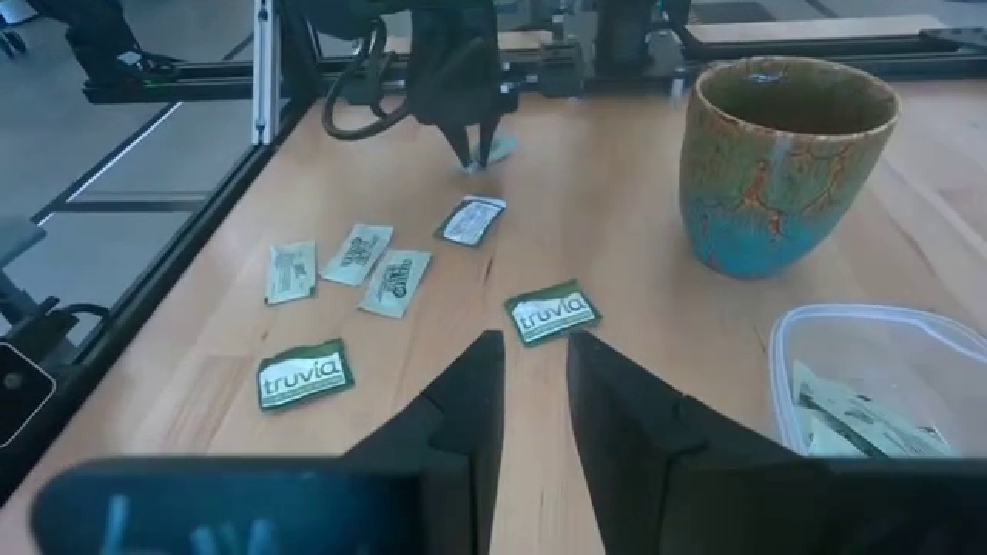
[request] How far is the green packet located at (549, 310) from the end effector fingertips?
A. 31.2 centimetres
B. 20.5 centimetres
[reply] B. 20.5 centimetres
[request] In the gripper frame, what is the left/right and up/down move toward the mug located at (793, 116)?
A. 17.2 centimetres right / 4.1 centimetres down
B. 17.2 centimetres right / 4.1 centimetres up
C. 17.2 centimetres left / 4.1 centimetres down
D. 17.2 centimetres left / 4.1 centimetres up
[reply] B. 17.2 centimetres right / 4.1 centimetres up
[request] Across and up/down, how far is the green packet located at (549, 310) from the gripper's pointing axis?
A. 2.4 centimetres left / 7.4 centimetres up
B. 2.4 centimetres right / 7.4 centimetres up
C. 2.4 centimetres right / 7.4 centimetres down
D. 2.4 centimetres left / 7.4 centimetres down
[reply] C. 2.4 centimetres right / 7.4 centimetres down
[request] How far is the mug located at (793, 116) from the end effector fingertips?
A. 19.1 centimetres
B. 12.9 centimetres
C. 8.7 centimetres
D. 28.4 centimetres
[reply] D. 28.4 centimetres
